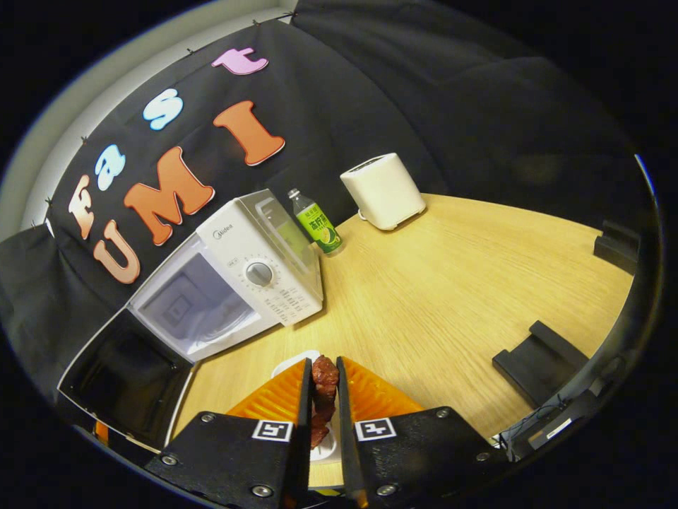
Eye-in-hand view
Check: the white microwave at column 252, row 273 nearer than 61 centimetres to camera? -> Yes
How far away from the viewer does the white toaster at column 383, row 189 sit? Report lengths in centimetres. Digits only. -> 42.5
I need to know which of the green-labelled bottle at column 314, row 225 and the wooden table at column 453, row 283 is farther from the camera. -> green-labelled bottle
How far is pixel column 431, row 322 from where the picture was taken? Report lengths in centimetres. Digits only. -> 23.7
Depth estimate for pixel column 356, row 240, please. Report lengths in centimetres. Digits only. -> 57.5
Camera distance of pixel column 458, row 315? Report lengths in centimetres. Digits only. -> 22.2
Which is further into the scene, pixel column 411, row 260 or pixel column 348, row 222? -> pixel column 348, row 222
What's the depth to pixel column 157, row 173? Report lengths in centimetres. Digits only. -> 57.1
